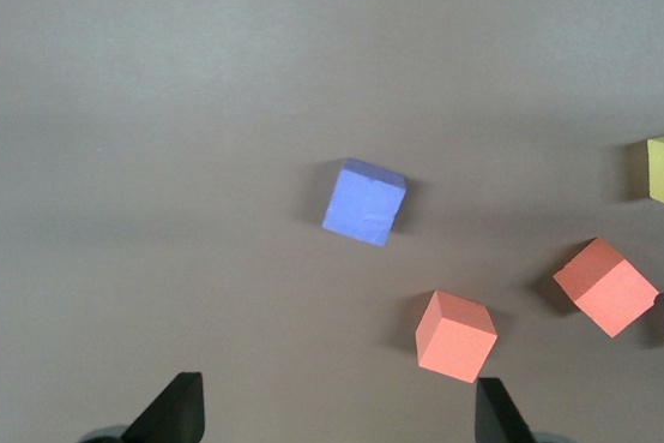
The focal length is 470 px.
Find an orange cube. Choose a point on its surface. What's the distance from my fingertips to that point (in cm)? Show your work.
Where the fingertips would meet: at (340, 400), depth ≈ 16.4 cm
Orange cube: at (457, 334), depth ≈ 45.1 cm
Forward = object depth - fingertip depth = 45.1 - 16.4 = 28.7 cm
Right of the fingertips ≈ 9.6 cm
Down from the fingertips ≈ 4.4 cm
Distance = √(forward² + right² + down²) = √(28.7² + 9.6² + 4.4²) = 30.6 cm
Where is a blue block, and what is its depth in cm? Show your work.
Pixel: (369, 192)
Opposite edges: (333, 191), (395, 212)
Size in the image = √((395 - 333)² + (212 - 191)²) = 65 px
Real size ≈ 5.9 cm
Depth = focal length · real size / size in the image = 470 · 5.9 / 65 = 42.7 cm
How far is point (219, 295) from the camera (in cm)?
51.2
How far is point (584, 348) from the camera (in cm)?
52.4
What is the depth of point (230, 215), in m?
0.48
